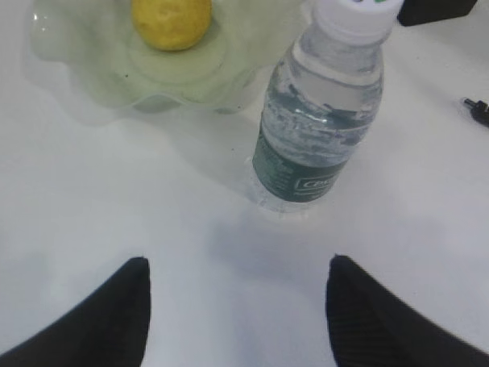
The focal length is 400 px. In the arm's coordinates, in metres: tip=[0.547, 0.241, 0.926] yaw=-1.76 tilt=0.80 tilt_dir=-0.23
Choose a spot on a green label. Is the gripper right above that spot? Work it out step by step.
Green label: at (294, 181)
Going straight down, the gripper lands at: (223, 328)
Gap right in the image ≈ 0.040 m
Gap up in the image ≈ 0.081 m
Image right, in the arm's axes = (cos(yaw), sin(yaw)) = (cos(-1.76), sin(-1.76)) = (-0.188, -0.982)
Image up, in the arm's axes = (-sin(yaw), cos(yaw)) = (0.982, -0.188)
Move = gap right × image right + gap up × image up = 0.040 × (-0.188, -0.982) + 0.081 × (0.982, -0.188) = (0.072, -0.055) m
New position = tip + move = (0.547, 0.241) + (0.072, -0.055) = (0.619, 0.186) m
Length of the move = √(0.072² + (-0.055)²) = 0.091 m
Lined up (within 0.02 m)? 0.091 ≥ 0.02, so no
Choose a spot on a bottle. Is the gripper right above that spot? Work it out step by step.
Bottle: at (323, 96)
Going straight down, the gripper lands at: (223, 328)
Gap right in the image ≈ 0.041 m
Gap up in the image ≈ 0.093 m
Image right, in the arm's axes = (cos(yaw), sin(yaw)) = (cos(-1.76), sin(-1.76)) = (-0.188, -0.982)
Image up, in the arm's axes = (-sin(yaw), cos(yaw)) = (0.982, -0.188)
Move = gap right × image right + gap up × image up = 0.041 × (-0.188, -0.982) + 0.093 × (0.982, -0.188) = (0.084, -0.058) m
New position = tip + move = (0.547, 0.241) + (0.084, -0.058) = (0.631, 0.183) m
Length of the move = √(0.084² + (-0.058)²) = 0.102 m
Lined up (within 0.02 m)? 0.102 ≥ 0.02, so no
